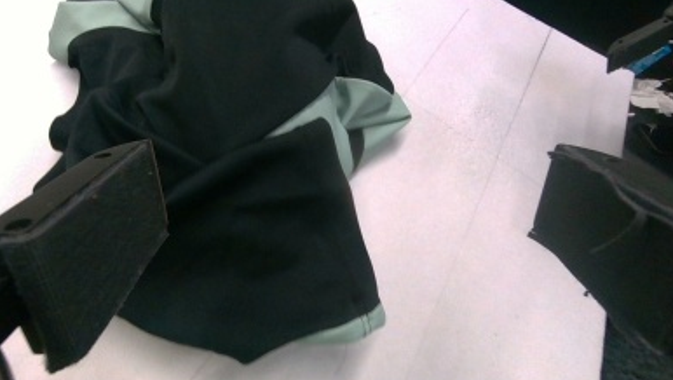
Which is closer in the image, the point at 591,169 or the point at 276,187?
the point at 591,169

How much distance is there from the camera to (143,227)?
0.079 meters

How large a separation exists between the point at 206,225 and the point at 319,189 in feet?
0.169

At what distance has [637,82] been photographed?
0.855m

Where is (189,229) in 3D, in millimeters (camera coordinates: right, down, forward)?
(-63, 17, 159)

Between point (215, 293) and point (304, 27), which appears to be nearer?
point (215, 293)

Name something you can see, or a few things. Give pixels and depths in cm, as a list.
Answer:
- garment (241,156): 15.3 cm

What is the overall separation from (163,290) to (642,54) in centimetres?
35.5

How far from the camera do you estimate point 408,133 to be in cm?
29.7

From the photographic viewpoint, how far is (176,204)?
0.147 m

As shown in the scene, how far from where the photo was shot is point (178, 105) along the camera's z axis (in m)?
0.165

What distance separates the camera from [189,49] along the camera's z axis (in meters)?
0.168

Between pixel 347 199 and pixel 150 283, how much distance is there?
0.095m

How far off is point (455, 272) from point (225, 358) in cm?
14.8

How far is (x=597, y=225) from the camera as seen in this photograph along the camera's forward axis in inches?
2.93

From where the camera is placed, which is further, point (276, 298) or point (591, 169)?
point (276, 298)

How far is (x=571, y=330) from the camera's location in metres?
0.248

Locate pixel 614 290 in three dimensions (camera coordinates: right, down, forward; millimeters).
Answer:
(51, 19, 71)
